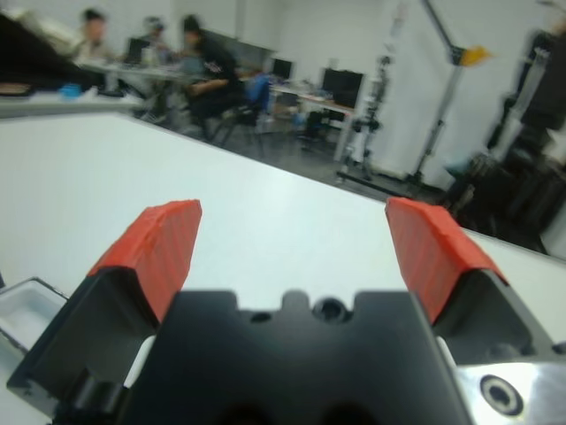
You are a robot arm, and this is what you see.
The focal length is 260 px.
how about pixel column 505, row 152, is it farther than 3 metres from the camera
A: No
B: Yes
A
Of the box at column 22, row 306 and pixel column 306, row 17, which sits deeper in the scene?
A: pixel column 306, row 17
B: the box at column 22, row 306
A
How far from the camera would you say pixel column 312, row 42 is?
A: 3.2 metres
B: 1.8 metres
A
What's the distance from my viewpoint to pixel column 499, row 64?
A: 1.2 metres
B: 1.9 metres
B
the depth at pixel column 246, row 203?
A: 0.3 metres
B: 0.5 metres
B
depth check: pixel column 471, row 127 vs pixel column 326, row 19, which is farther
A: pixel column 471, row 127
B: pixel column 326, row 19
B
